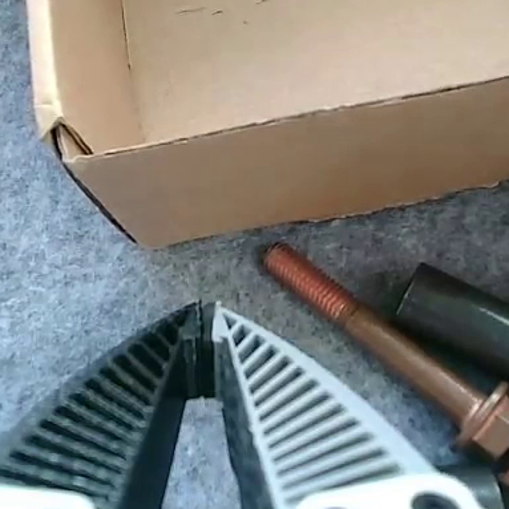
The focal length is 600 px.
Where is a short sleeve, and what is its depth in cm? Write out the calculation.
Pixel: (472, 320)
Endpoints: (461, 352), (490, 294)
Size in pixels = √((490 - 461)² + (352 - 294)²) = 65 px
True size ≈ 1.5 cm
Distance = focal length × true size / size in pixels = 600 × 1.5 / 65 = 13.8 cm
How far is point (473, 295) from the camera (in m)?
0.139
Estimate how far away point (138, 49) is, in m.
0.185
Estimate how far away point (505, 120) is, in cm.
12.2
